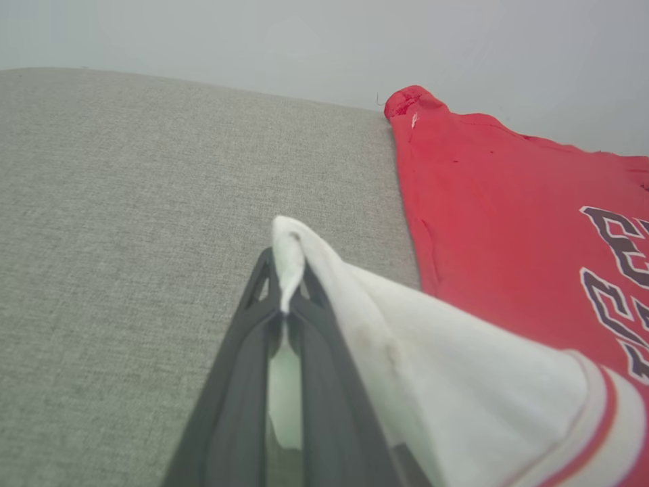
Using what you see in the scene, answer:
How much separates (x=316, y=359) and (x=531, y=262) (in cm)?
19.3

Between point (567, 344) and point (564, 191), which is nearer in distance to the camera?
point (567, 344)

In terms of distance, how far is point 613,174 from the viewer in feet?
1.07

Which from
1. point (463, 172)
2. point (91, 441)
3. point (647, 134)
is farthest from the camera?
point (647, 134)

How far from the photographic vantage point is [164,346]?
0.13m

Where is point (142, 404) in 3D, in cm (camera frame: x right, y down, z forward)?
(-6.5, 5.7, 11.3)

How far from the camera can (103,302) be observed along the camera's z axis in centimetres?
13.4

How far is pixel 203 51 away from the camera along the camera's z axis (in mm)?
463

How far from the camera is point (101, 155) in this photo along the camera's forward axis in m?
0.20

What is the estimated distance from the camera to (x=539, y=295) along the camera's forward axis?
19.2 cm

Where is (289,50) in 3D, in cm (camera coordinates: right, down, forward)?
(-5.2, -28.1, 46.6)

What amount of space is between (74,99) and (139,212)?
0.18 meters

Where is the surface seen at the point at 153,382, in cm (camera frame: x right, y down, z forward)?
(-6.3, 5.2, 11.9)

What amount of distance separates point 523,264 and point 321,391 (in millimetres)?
190

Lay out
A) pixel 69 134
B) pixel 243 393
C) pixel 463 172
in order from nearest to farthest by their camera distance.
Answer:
pixel 243 393 → pixel 69 134 → pixel 463 172

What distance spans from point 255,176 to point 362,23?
0.36 m

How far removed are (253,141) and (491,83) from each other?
42.9 cm

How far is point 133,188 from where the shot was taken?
186 millimetres

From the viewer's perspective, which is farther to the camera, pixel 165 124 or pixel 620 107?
pixel 620 107

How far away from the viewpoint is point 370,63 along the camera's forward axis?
48.1cm

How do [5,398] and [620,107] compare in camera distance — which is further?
[620,107]

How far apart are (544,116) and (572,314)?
1.578ft

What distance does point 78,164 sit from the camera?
193 millimetres
